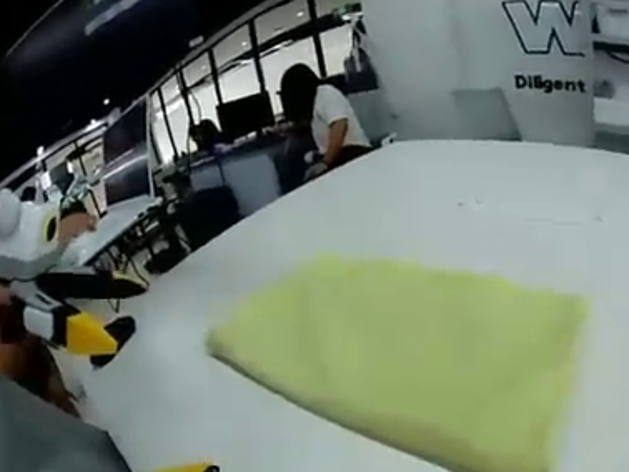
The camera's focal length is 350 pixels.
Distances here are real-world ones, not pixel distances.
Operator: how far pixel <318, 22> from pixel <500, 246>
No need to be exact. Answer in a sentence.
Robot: The distance is about 3.9 m.
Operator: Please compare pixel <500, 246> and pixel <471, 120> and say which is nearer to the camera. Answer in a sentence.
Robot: That would be pixel <500, 246>.
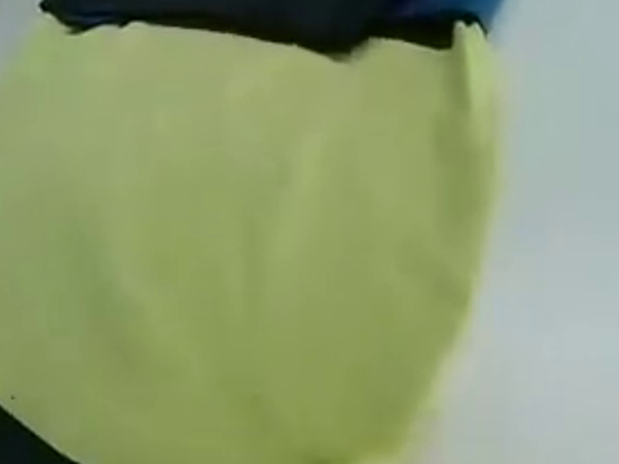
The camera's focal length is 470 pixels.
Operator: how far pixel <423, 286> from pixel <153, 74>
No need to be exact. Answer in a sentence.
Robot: The distance is about 0.2 m.
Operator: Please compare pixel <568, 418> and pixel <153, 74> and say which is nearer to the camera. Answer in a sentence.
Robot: That would be pixel <568, 418>.
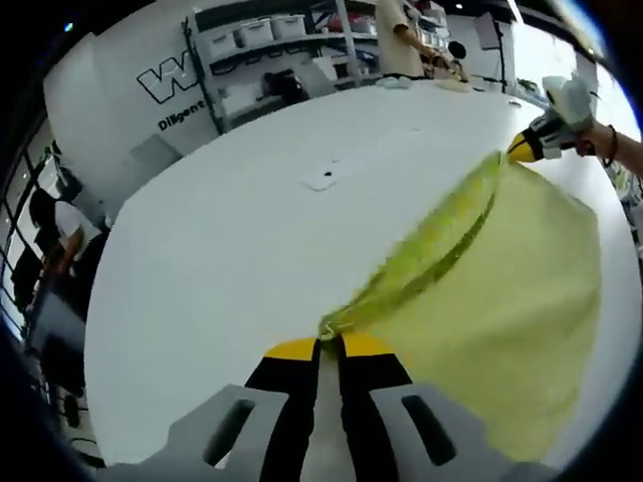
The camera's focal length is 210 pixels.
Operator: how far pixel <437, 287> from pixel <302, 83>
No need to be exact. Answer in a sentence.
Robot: The distance is about 1.7 m.
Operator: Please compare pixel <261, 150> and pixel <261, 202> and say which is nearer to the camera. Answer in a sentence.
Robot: That would be pixel <261, 202>.
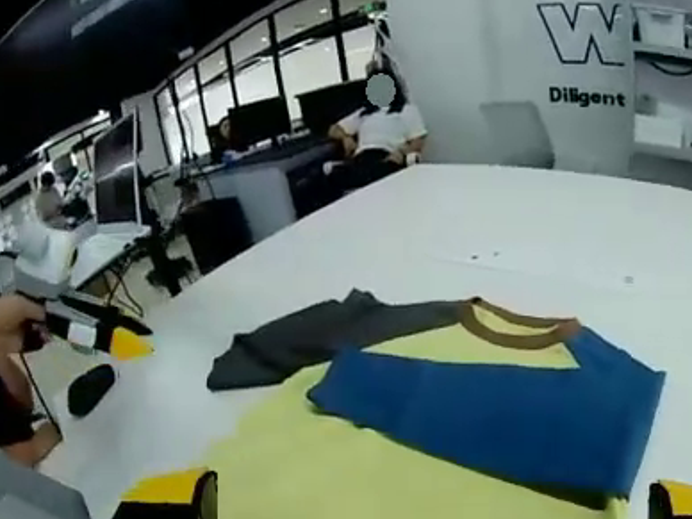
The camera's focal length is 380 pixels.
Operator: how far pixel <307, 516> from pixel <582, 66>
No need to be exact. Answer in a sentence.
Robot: The distance is about 2.7 m.
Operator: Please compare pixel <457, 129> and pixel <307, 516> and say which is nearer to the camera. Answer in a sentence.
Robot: That would be pixel <307, 516>.
